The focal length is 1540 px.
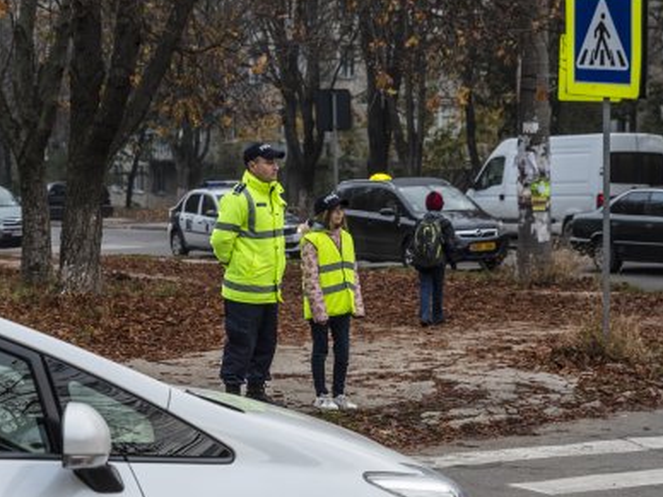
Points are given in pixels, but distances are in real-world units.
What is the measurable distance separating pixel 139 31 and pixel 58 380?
47.8 feet

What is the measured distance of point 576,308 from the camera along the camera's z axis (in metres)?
18.6

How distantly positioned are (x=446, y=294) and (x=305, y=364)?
7289mm

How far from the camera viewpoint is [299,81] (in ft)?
154

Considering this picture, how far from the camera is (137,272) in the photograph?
26.8m

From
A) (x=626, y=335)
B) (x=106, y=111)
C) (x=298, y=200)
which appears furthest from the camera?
(x=298, y=200)

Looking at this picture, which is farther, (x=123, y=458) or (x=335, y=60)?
(x=335, y=60)

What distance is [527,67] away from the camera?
71.5 ft

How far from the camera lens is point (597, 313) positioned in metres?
16.4

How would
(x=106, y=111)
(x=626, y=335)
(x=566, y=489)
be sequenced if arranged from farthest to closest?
(x=106, y=111), (x=626, y=335), (x=566, y=489)

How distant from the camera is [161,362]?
1388 centimetres

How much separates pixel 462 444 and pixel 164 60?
9030 millimetres

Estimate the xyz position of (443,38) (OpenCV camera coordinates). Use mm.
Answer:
(1160, -2179, 15988)

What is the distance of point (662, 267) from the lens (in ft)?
95.4

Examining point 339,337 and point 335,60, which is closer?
point 339,337

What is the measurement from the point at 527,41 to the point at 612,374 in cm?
826

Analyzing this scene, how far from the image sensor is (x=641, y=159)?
33707 millimetres

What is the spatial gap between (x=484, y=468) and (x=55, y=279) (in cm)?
1277

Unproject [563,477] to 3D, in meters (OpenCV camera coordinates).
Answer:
(1.36, 1.35, 9.07)

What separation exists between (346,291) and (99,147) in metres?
7.90

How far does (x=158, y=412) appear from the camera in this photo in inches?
166

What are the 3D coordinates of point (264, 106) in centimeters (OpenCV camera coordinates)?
(-256, -538, 5842)

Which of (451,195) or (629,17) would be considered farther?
(451,195)
